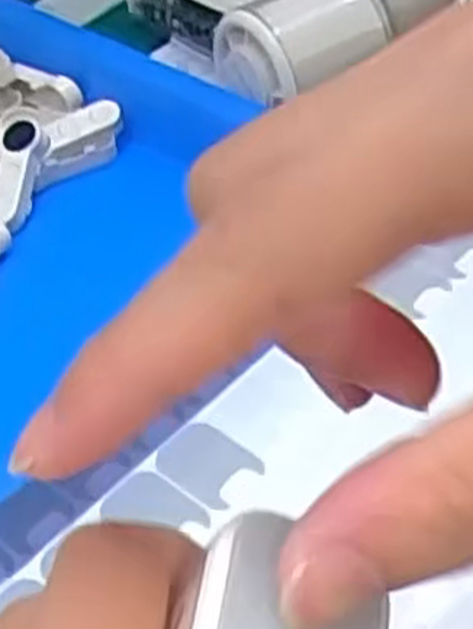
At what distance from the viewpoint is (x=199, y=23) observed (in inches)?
19.22

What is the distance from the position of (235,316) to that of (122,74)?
34.5 cm

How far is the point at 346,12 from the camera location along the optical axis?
17.31 inches

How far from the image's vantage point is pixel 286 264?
0.137 meters

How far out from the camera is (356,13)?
441mm

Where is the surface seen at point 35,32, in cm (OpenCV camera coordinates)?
(-9.7, -13.4, 49.7)

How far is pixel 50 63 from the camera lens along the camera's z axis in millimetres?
488

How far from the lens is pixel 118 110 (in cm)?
45.3

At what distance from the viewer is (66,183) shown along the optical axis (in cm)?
44.9

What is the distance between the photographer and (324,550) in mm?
142

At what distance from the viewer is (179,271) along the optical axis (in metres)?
0.139

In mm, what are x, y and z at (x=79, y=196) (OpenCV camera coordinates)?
(-69, -51, 451)

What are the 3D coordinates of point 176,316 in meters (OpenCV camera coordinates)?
(-0.008, 0.000, 0.138)
